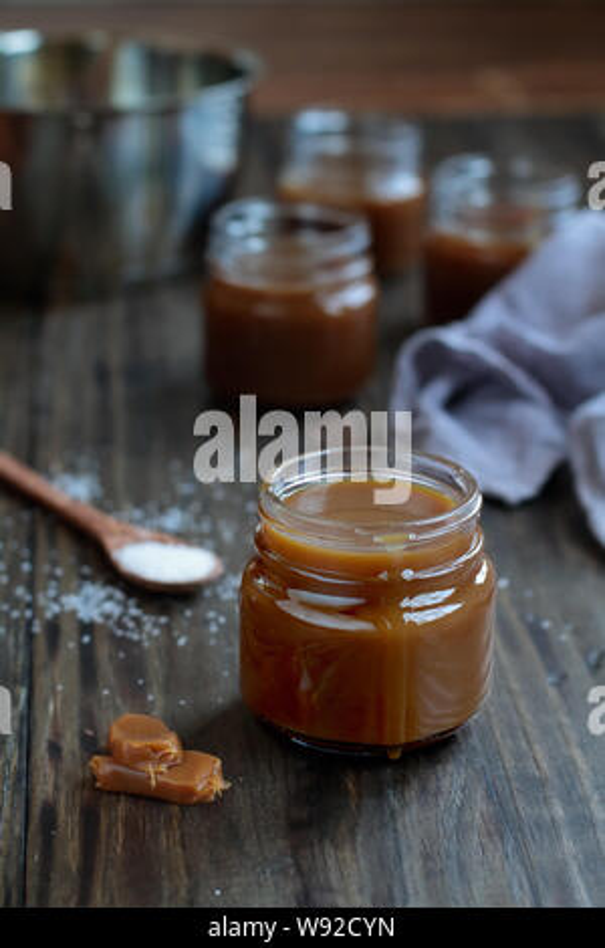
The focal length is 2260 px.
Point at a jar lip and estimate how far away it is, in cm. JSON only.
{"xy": [368, 529], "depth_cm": 58.8}
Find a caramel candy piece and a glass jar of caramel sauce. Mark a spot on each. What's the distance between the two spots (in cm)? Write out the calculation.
Caramel candy piece: pixel (168, 781), depth ≈ 58.1 cm
Glass jar of caramel sauce: pixel (366, 606), depth ≈ 58.6 cm
Gap across the image ≈ 6.8 cm
Depth gap = 58.6 - 58.1 = 0.5 cm
Straight-line distance = √(gap across the image² + depth gap²) = √(6.8² + 0.5²) = 6.8 cm
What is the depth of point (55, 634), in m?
0.660
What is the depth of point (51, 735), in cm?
61.0
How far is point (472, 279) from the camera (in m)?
0.881
